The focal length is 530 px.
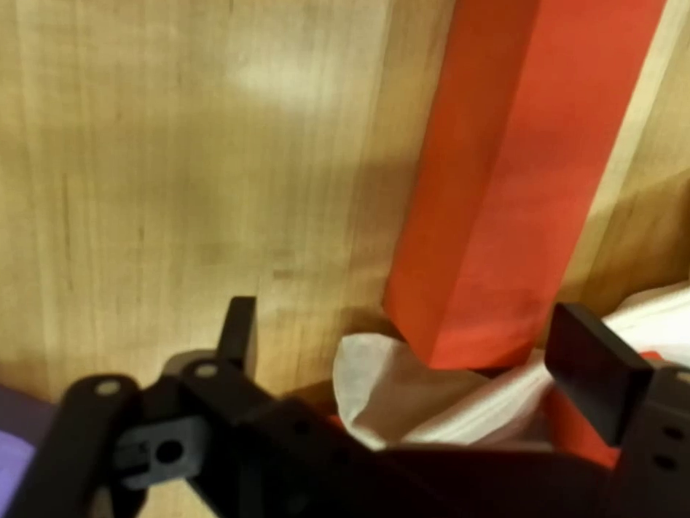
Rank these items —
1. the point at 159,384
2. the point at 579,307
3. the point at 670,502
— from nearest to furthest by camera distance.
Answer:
the point at 670,502 < the point at 159,384 < the point at 579,307

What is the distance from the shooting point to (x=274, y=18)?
0.14 m

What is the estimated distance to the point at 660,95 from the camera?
0.649 feet

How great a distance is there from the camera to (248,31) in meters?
0.14

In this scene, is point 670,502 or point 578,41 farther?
point 578,41

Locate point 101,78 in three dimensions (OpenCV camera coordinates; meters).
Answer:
(-0.064, -0.047, 0.136)

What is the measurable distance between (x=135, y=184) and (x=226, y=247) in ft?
0.11

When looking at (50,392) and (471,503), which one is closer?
(471,503)

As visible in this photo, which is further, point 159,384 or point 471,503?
point 159,384

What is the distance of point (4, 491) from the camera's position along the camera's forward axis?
0.15m

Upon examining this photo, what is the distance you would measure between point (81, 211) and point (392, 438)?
0.379ft

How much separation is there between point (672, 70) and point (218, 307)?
17.8 cm

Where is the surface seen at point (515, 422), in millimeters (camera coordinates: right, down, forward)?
(63, 61, 203)

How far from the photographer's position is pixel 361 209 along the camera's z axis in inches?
6.98

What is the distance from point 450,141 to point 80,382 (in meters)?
0.12

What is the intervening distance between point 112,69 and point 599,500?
0.14m

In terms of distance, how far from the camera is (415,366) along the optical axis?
193 mm

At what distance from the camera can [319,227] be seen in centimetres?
17.5

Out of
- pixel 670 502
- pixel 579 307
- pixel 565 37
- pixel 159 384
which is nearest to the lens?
pixel 670 502

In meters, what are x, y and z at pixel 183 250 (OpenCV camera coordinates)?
(-0.050, -0.003, 0.163)

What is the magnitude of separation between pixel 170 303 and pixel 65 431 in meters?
0.08

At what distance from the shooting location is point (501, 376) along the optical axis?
17.4 cm

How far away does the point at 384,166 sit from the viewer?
0.569 ft
